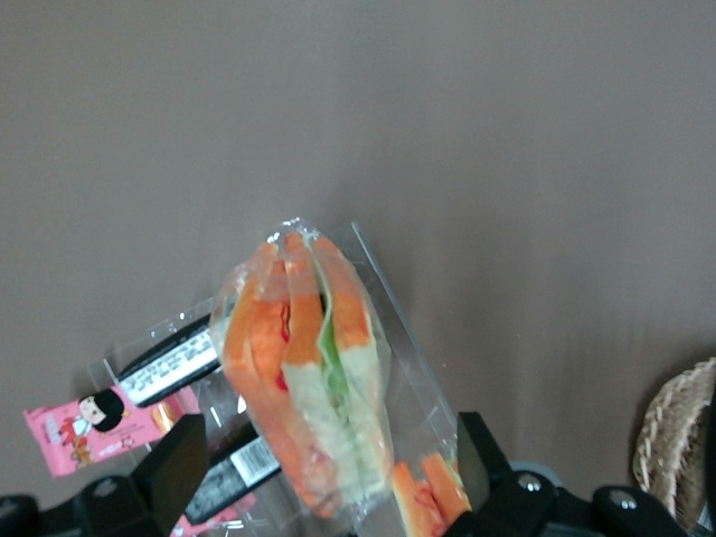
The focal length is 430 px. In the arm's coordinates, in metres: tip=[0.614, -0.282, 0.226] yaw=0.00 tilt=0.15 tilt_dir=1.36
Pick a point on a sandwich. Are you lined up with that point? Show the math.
Sandwich: at (307, 379)
Where the gripper would land: (336, 411)
Gap right in the image ~ -0.009 m
Gap up in the image ~ 0.016 m
Image right, in the arm's axes = (cos(yaw), sin(yaw)) = (cos(0.00), sin(0.00)) = (1.000, 0.000)
Image up, in the arm's axes = (-sin(yaw), cos(yaw)) = (0.000, 1.000)
Move = gap right * image right + gap up * image up = -0.009 * (1.000, 0.000) + 0.016 * (0.000, 1.000) = (-0.009, 0.016) m
Target = tip + move = (0.614, -0.282) + (-0.009, 0.016) = (0.605, -0.266) m
Length of the move = sqrt((-0.009)**2 + 0.016**2) = 0.018 m
Lined up (within 0.02 m)? 0.018 < 0.02, so yes
